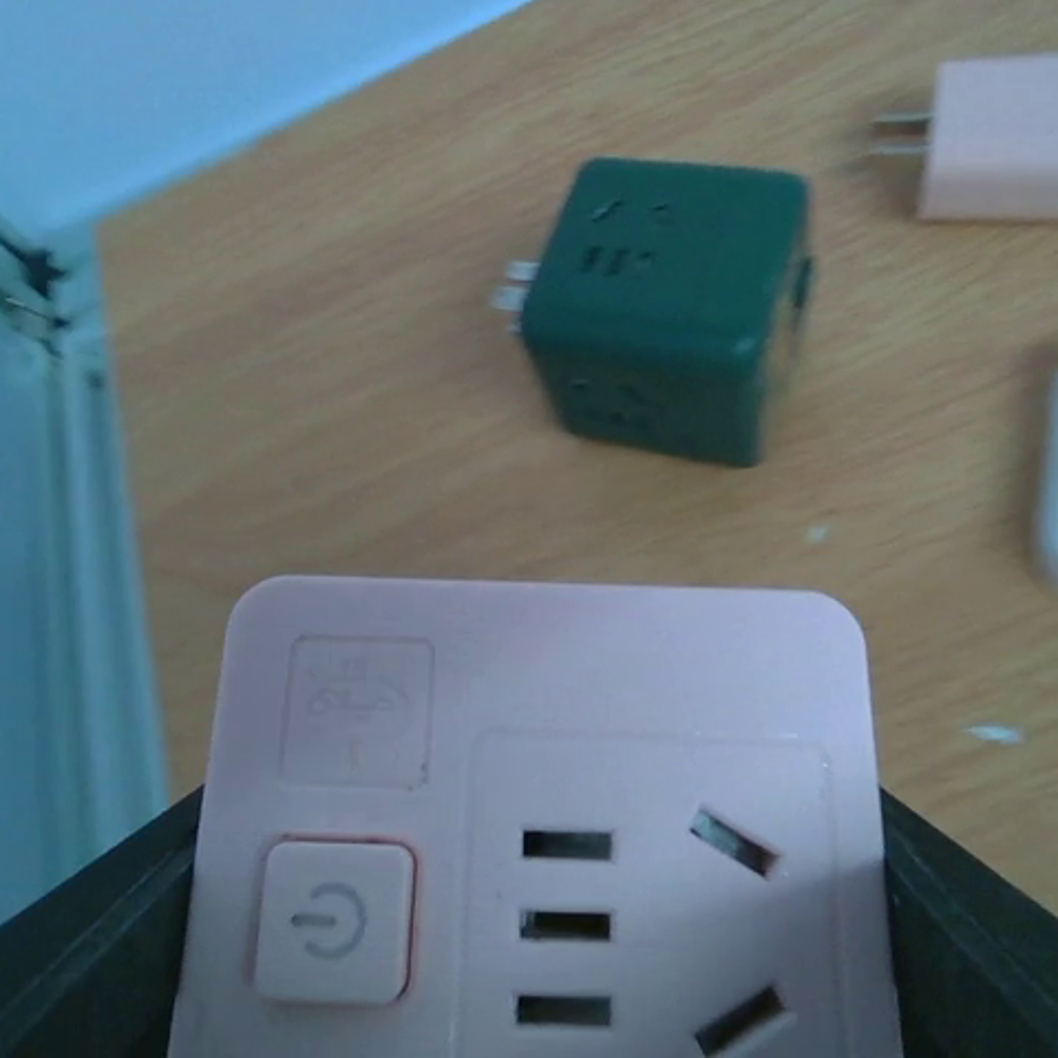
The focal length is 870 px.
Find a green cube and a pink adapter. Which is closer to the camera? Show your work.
Green cube: at (670, 308), depth ≈ 18.9 cm
Pink adapter: at (1017, 135), depth ≈ 22.0 cm
Comparison: 18.9 < 22.0
Closer: green cube
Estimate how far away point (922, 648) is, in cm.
20.1
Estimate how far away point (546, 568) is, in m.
0.234
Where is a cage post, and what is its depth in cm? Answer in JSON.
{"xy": [56, 509], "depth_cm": 31.5}
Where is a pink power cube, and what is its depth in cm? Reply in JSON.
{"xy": [542, 816], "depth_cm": 7.4}
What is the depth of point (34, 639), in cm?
29.5
